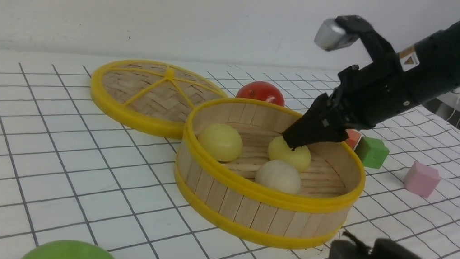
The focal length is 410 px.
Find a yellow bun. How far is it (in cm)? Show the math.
Pixel: (296, 157)
Endpoints: (269, 145), (310, 162)
Apparent span = √((310 - 269)² + (162 - 145)²) = 44 px
Physical span ≈ 5.5 cm
Depth = focal length · physical span / apparent span = 410 · 5.5 / 44 = 51.2 cm
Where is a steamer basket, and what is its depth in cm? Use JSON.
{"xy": [278, 219], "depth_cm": 40.8}
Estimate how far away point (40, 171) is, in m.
0.43
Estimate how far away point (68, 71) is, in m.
0.64
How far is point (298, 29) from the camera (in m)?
0.92
